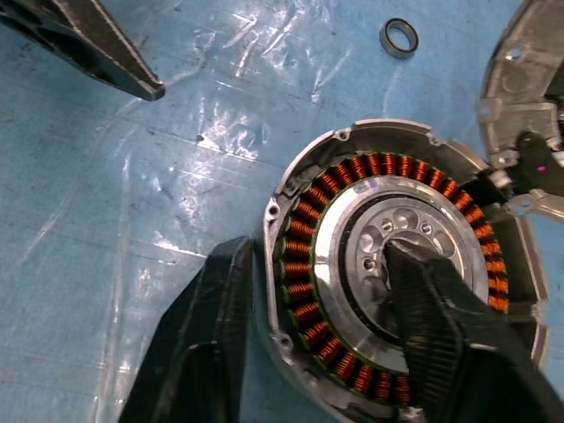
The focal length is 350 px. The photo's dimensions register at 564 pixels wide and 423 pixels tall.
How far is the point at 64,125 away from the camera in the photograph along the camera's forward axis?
0.113m

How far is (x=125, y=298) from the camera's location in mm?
104

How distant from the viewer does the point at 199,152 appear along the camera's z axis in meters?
0.124

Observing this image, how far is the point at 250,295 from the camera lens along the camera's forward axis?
97 mm

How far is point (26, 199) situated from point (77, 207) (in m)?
0.014

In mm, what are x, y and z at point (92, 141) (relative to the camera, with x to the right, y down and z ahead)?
(-61, -24, 114)

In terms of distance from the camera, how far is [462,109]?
16.9 centimetres

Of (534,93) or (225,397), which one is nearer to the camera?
(225,397)

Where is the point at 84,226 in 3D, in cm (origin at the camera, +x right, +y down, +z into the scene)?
(-5.9, 0.3, 10.6)

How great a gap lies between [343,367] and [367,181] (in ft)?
0.177

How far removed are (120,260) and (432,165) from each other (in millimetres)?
108

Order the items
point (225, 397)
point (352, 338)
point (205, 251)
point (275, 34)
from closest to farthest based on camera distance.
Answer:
point (225, 397) < point (352, 338) < point (205, 251) < point (275, 34)

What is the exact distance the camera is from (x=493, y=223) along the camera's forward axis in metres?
0.117

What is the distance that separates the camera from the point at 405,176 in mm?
111

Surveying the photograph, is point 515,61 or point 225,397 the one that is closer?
point 225,397

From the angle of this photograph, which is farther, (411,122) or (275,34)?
(275,34)

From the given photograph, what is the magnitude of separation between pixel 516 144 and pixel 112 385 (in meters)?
0.138

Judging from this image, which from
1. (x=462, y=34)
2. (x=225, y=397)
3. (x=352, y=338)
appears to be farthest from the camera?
(x=462, y=34)

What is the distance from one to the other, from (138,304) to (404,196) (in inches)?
3.43

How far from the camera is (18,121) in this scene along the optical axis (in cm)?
10.8

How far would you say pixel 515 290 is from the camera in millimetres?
112

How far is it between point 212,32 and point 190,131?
1.85 inches

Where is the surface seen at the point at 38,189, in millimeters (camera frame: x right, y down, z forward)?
(-73, -8, 105)
